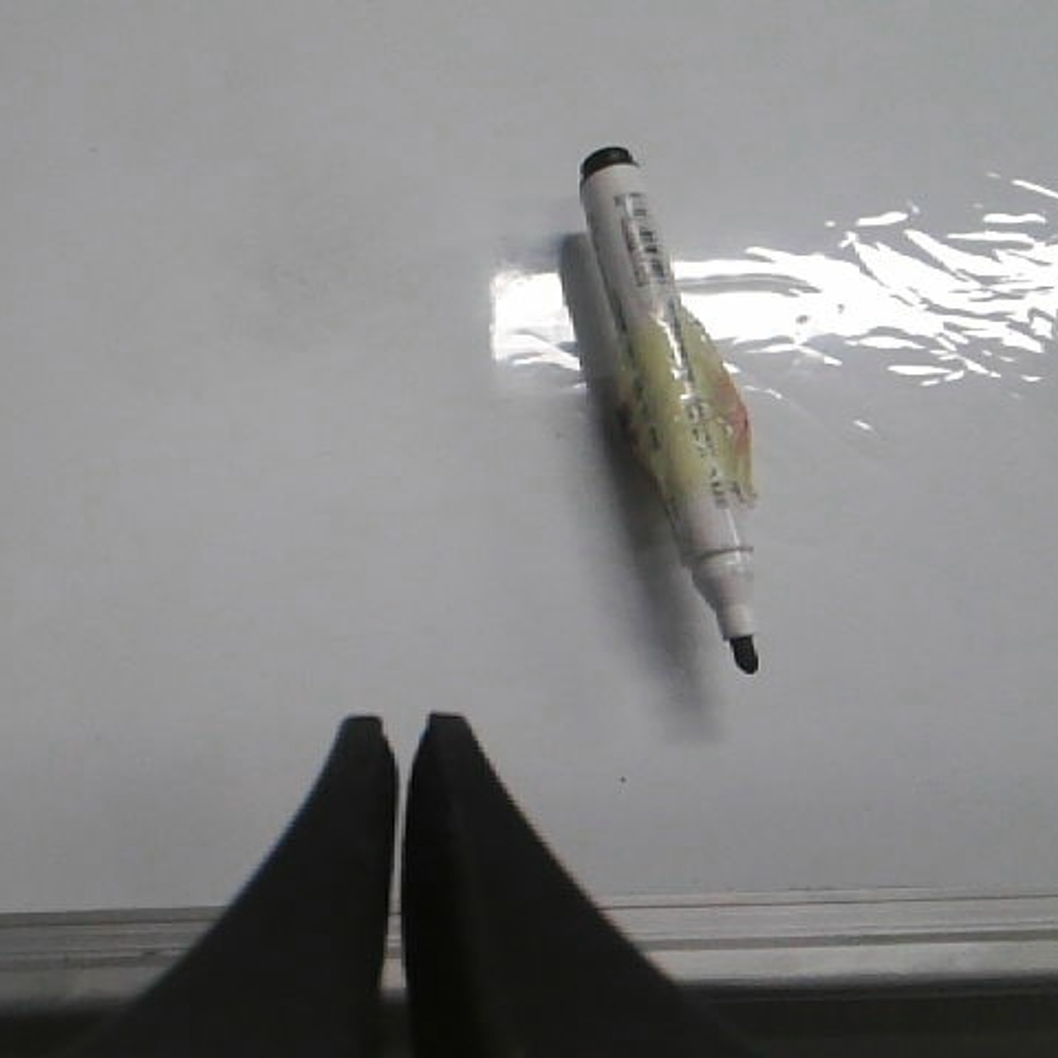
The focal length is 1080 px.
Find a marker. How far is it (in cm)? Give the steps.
Pixel: (682, 417)
Endpoints: (626, 433), (733, 385)
Span in pixels = √((733 - 626)² + (433 - 385)²) = 117 px
True span ≈ 2.8 cm
Distance from the camera = focal length × true span / span in pixels = 1080 × 2.8 / 117 = 25.8 cm
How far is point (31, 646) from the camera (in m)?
0.25
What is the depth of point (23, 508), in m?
0.26
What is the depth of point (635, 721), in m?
0.25
